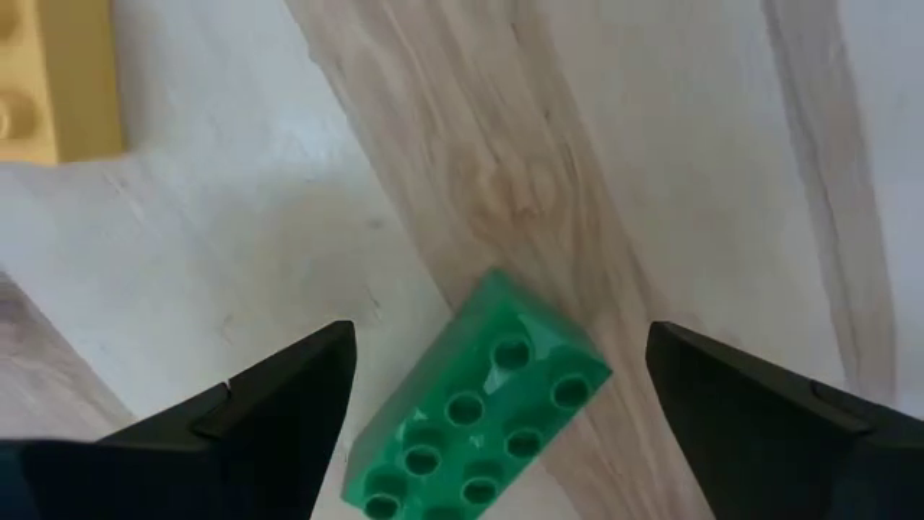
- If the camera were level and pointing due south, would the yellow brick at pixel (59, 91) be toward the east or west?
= east
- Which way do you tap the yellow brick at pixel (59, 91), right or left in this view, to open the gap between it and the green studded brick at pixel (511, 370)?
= left
